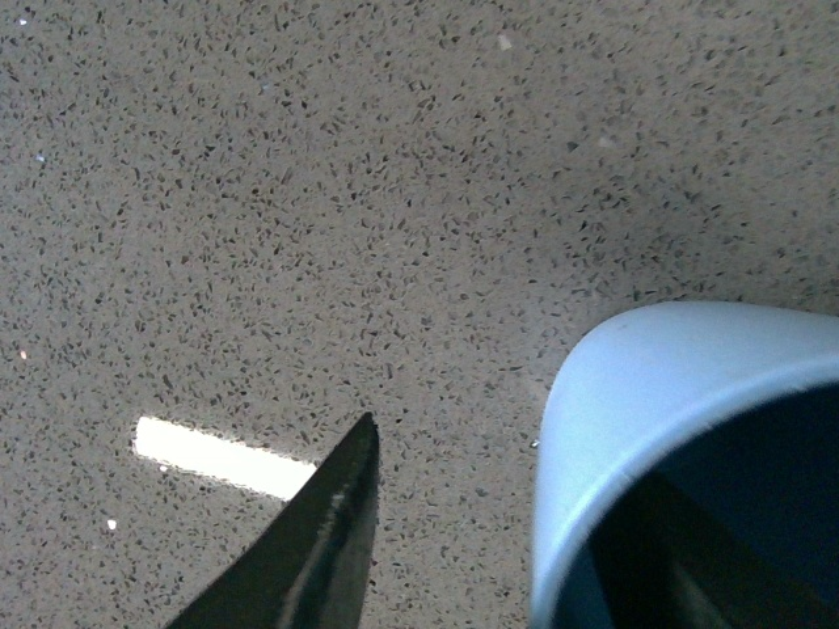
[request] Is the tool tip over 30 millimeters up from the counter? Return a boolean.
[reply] true
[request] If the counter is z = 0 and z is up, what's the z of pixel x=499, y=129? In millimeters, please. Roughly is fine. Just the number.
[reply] 0
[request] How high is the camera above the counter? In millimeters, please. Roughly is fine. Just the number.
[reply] 166
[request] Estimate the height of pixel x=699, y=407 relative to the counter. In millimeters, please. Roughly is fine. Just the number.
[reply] 103
